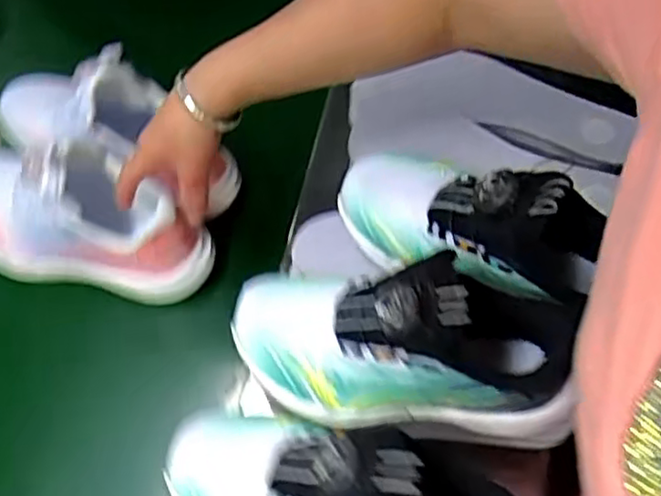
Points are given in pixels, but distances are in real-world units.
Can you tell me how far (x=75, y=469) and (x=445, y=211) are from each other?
2.423 ft

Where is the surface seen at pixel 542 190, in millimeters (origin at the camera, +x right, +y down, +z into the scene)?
(117, -32, 367)

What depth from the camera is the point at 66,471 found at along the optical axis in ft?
3.005

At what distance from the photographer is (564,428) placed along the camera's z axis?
440 millimetres

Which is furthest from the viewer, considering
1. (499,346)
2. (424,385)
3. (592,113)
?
(592,113)

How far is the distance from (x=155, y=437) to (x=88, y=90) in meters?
0.599

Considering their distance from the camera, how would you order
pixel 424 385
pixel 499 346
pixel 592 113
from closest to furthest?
1. pixel 424 385
2. pixel 499 346
3. pixel 592 113

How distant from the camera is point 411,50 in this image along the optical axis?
1.430 ft

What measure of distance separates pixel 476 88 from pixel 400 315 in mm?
287

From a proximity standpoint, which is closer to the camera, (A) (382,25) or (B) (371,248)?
(A) (382,25)

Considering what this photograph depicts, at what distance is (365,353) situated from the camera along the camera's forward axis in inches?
15.79

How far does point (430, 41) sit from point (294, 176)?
0.280 meters

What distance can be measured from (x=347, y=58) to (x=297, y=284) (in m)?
0.155

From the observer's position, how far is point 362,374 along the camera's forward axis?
0.409 m

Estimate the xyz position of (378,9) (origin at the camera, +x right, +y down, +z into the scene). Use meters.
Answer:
(0.030, -0.149, 0.416)

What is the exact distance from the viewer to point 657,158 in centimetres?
25.2

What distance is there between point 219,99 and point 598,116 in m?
0.318

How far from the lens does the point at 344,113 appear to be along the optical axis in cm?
65.4

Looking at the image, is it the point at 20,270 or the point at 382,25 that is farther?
the point at 20,270

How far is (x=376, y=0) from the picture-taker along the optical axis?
16.30 inches

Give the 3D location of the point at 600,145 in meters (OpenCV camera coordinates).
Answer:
(0.219, -0.083, 0.545)

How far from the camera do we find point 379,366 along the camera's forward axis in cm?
40.0
